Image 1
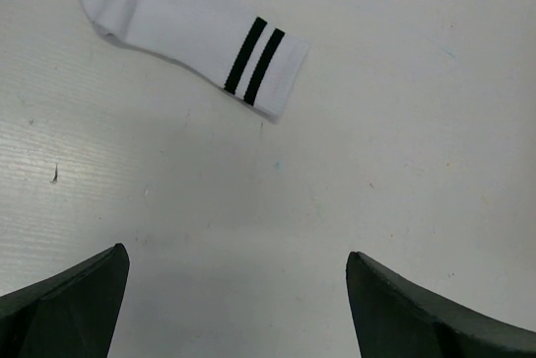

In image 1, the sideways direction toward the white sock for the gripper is left.
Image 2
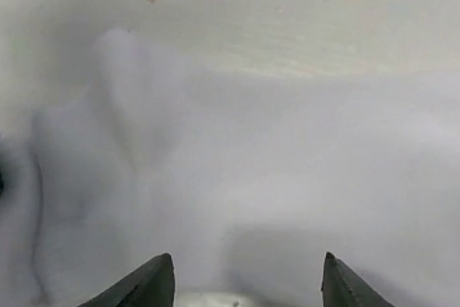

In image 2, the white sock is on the right.
